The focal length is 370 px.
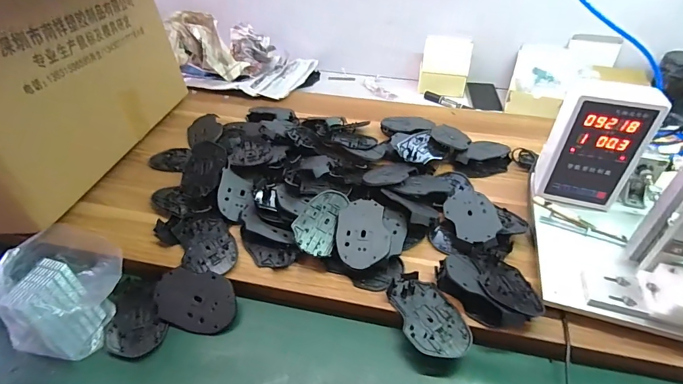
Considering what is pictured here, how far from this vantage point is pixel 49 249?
0.430m

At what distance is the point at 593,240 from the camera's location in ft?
1.712

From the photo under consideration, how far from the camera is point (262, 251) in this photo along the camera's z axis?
527 millimetres

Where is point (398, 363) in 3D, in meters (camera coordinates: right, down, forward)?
(0.067, 0.203, 0.435)

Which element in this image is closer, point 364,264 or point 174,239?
point 364,264

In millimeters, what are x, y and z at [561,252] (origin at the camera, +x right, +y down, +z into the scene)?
(300, 82, 501)

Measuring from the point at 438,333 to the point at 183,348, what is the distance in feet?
1.009

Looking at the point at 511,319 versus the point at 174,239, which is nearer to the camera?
the point at 511,319

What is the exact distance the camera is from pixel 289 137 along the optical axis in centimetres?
68.6

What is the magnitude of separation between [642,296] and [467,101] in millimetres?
640

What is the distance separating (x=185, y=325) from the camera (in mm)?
464

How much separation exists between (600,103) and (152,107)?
781mm

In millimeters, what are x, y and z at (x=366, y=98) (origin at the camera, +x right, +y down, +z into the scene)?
(70, -257, 1010)

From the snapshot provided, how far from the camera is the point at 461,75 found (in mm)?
966

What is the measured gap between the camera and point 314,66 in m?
1.087

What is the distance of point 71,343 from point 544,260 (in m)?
0.591

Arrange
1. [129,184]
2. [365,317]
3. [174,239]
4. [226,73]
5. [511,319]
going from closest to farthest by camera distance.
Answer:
[511,319] < [365,317] < [174,239] < [129,184] < [226,73]

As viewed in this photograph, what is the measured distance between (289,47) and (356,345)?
892 mm

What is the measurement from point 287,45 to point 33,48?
0.675m

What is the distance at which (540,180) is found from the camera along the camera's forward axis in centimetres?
57.9

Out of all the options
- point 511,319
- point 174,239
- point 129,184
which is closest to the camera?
point 511,319

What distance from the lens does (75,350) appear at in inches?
16.70

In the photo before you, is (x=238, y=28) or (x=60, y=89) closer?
(x=60, y=89)
